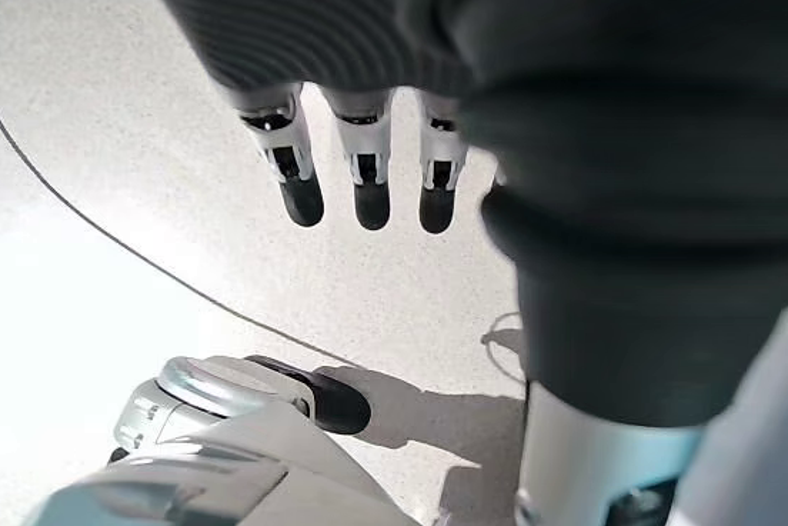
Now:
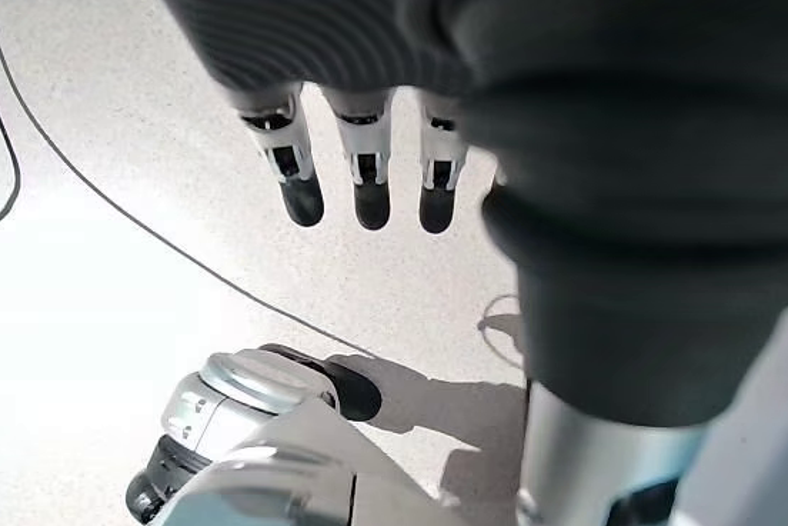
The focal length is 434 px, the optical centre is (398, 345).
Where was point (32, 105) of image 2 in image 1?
[7, 116]
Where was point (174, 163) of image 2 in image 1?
[154, 173]
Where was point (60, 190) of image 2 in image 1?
[36, 202]
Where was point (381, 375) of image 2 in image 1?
[371, 386]
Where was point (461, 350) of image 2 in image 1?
[453, 359]
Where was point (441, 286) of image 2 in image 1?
[431, 294]
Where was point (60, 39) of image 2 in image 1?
[39, 52]
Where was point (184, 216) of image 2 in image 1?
[164, 226]
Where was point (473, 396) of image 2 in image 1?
[467, 407]
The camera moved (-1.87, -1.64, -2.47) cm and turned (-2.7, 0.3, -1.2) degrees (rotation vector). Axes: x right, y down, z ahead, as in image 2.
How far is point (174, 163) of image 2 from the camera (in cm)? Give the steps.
Same point in image 1: (154, 173)
Lens distortion: small
Without the rotation = (154, 173) rotated by (2.7, -0.3, 1.2) degrees = (150, 143)
Shift in x = 150 - 174 = -24 px
Pixels from centre = 150 - 398 = -248 px
Depth = (focal length × move right - pixels from centre × move ahead) / shift = (434 × (-1.87) - (-248) × (-2.47)) / (-24) = (-811.58 - 612.56) / (-24) = -1424.14 / (-24) = 59.3 cm
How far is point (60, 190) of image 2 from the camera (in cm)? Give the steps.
Same point in image 1: (36, 202)
Lens distortion: small
Without the rotation = (36, 202) rotated by (2.7, -0.3, 1.2) degrees = (29, 170)
Shift in x = 29 - 60 = -31 px
Pixels from centre = 29 - 398 = -369 px
Depth = (focal length × move right - pixels from centre × move ahead) / shift = (434 × (-1.87) - (-369) × (-2.47)) / (-31) = (-811.58 - 911.43) / (-31) = -1723.01 / (-31) = 55.6 cm
